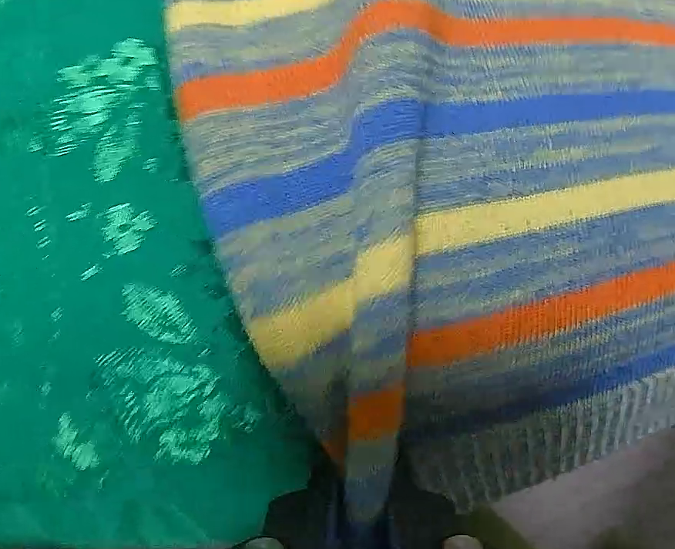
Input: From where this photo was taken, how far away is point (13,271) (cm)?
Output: Estimated at 10.9 cm.
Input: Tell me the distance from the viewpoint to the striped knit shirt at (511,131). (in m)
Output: Somewhere near 0.109 m.
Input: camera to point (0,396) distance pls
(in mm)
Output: 103 mm from the camera.
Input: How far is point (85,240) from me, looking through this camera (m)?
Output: Maybe 0.110 m.
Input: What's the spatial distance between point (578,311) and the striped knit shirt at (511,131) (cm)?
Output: That's roughly 4.8 cm.
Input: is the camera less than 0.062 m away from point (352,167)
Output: No
